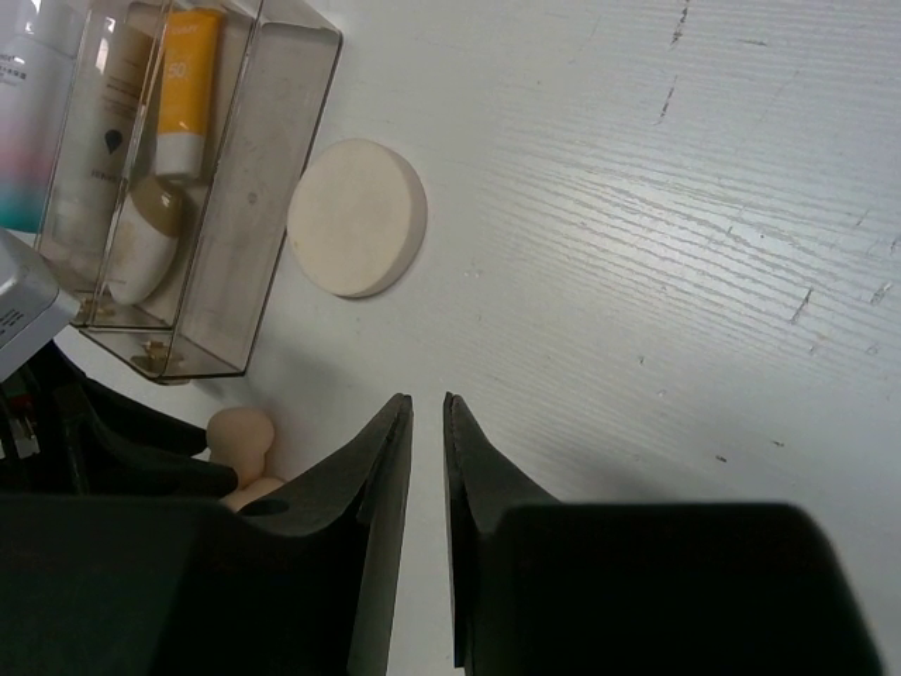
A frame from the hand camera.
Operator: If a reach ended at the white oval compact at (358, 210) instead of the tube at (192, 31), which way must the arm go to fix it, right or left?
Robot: Left.
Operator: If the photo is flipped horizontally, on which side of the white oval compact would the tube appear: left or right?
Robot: Right.
